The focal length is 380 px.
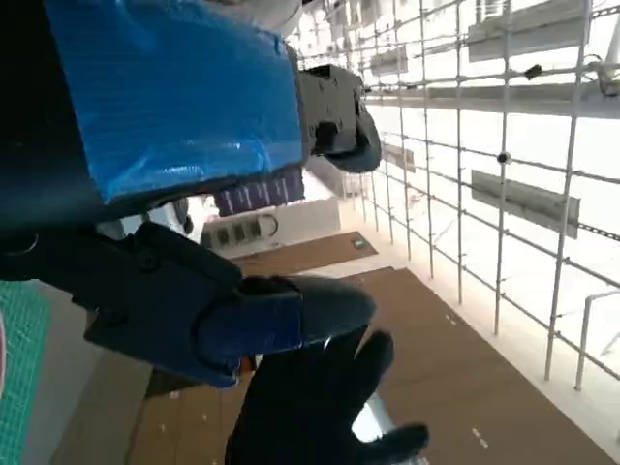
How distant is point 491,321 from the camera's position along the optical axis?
10.895ft

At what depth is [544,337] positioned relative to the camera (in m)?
2.991

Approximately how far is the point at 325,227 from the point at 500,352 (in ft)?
10.085

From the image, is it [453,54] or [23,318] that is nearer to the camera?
[23,318]

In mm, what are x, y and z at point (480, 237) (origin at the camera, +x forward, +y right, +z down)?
(3683, 1674, 28)

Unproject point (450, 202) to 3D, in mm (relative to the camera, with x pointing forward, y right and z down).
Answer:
(3995, 1495, -337)

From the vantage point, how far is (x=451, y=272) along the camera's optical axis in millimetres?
4178

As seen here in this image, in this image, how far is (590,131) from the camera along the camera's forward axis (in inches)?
92.64

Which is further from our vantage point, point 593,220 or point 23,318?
point 593,220

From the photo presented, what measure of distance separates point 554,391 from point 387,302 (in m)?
1.524

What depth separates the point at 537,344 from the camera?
9.676 ft

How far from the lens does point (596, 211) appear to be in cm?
248.4

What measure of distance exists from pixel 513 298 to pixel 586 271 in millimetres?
821

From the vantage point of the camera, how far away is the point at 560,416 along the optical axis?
2.339 m

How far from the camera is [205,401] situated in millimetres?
2759

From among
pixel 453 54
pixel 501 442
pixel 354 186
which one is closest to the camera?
pixel 501 442

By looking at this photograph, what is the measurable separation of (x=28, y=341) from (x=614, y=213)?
2.979 m

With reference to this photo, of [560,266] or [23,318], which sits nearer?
[23,318]

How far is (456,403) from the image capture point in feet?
8.280

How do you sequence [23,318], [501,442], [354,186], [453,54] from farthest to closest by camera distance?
[354,186] > [453,54] > [501,442] > [23,318]

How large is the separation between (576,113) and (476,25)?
117.1 centimetres

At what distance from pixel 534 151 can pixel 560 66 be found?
0.625m

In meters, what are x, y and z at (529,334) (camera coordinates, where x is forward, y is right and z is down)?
(3.056, 1.788, 0.809)
